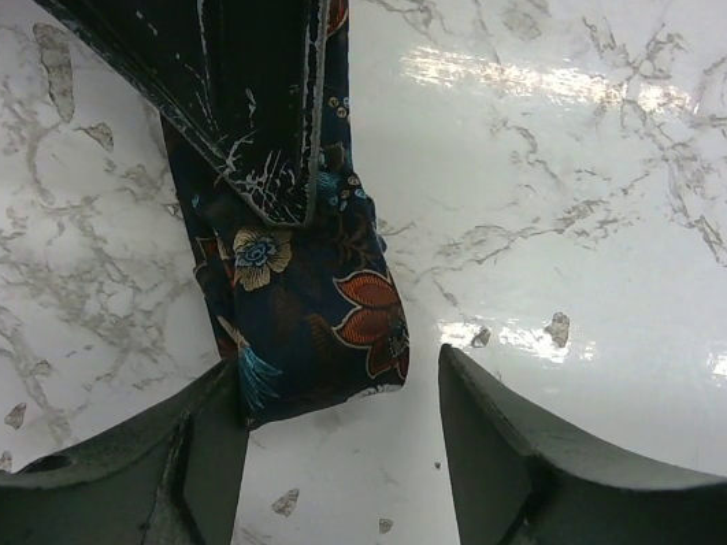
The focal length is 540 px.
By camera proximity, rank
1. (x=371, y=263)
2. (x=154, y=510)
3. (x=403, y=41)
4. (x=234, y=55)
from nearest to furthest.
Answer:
(x=154, y=510)
(x=234, y=55)
(x=371, y=263)
(x=403, y=41)

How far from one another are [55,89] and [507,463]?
0.508 feet

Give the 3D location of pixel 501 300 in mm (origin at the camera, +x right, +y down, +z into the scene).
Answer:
(43, 9, 168)

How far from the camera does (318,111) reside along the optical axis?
0.388ft

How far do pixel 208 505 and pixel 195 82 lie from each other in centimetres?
8.5

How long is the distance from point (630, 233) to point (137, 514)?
156 millimetres

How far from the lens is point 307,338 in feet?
0.419

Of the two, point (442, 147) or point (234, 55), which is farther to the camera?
point (442, 147)

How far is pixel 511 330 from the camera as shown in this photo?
169mm

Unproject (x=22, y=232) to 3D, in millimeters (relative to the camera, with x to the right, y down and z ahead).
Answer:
(-102, -12, 158)

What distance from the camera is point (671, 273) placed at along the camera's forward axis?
0.557 feet

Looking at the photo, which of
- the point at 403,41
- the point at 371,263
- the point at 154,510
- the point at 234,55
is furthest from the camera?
the point at 403,41

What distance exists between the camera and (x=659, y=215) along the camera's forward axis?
0.548ft

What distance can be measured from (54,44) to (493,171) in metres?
0.132

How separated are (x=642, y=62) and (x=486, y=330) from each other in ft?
0.300

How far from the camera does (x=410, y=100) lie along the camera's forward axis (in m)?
0.159

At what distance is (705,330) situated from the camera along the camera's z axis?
0.173 meters

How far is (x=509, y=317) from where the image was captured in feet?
0.554

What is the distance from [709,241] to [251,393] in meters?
0.146

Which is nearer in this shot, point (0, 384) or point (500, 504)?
point (500, 504)

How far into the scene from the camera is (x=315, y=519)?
174 millimetres

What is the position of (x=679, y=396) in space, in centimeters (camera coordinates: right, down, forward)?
(10.4, 4.1, 17.5)

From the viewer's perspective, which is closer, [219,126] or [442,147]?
[219,126]
